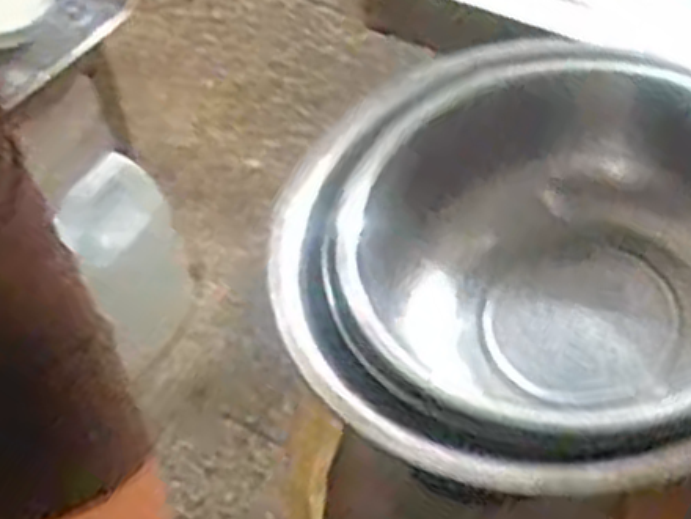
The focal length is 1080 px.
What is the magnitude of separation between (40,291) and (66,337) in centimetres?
2.0

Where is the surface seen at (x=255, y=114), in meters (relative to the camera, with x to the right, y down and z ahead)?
(-0.139, -0.237, 1.825)

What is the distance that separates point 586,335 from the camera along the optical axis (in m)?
0.650

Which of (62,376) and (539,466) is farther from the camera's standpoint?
(539,466)

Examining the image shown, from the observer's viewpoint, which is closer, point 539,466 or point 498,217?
point 539,466

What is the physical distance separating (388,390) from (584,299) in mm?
189

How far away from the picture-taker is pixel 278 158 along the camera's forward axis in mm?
1788

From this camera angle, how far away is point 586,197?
0.716 m

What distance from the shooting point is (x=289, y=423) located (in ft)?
4.856

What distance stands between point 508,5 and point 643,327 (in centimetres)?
25.8

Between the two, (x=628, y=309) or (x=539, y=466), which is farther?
(x=628, y=309)

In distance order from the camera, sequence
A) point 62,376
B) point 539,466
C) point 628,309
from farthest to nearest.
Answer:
point 628,309, point 539,466, point 62,376

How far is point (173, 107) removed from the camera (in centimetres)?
183.7

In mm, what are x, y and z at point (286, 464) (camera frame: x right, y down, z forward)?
(-71, 267, 1450)

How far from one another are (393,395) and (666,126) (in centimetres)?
25.2

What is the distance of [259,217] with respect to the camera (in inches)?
68.65

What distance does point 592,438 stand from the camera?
1.665 ft

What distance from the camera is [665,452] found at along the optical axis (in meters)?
0.491

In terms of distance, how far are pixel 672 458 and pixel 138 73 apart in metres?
1.485

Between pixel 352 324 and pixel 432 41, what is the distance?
275 millimetres

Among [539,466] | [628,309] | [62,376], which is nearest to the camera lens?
[62,376]

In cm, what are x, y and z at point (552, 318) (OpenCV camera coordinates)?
(12.8, 3.7, 66.1)

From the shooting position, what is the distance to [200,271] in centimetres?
161.8
